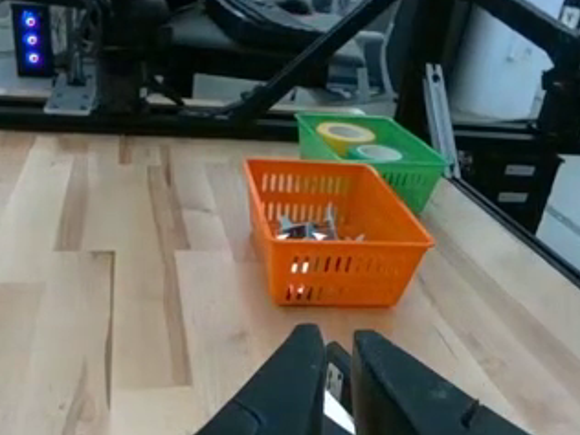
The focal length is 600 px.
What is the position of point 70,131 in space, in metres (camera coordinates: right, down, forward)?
(-0.239, -0.093, 0.650)

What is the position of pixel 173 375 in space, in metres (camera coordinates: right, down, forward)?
(-0.065, 0.088, 0.324)

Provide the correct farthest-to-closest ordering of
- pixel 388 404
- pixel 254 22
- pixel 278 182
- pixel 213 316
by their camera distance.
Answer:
1. pixel 254 22
2. pixel 278 182
3. pixel 213 316
4. pixel 388 404

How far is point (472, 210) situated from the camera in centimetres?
61.4

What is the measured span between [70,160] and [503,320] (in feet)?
1.374

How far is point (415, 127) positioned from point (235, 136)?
230mm

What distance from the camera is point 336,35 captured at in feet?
2.437

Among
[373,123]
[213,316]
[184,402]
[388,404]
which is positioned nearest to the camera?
[388,404]

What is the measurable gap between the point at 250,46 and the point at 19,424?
2.488 feet

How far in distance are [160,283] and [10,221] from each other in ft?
0.467

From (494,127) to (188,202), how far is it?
502 millimetres

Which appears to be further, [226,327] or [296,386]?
[226,327]

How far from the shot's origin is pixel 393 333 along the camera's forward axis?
38.9cm

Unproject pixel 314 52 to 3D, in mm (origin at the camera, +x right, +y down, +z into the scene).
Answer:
(30, -202, 742)

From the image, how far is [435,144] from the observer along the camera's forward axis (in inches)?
27.63

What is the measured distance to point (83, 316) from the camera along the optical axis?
362 millimetres

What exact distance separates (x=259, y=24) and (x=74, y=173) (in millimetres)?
480

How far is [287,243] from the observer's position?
0.371 m

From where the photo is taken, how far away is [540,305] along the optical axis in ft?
1.472

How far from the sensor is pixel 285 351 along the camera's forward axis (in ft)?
0.311

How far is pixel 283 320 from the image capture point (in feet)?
1.269

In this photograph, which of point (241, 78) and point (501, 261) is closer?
point (501, 261)
